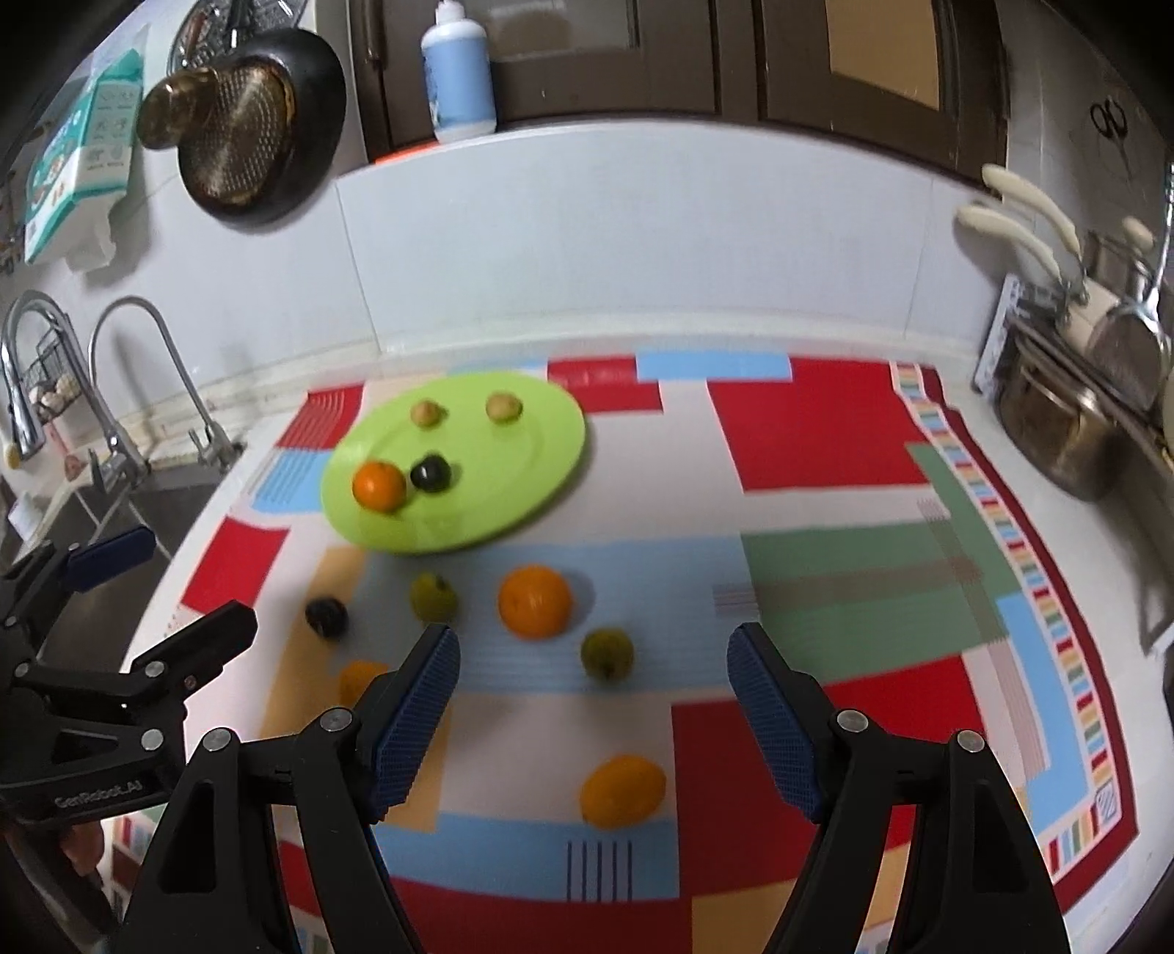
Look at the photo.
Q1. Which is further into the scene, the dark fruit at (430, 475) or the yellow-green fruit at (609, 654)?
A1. dark fruit

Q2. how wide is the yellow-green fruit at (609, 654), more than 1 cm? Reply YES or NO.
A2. YES

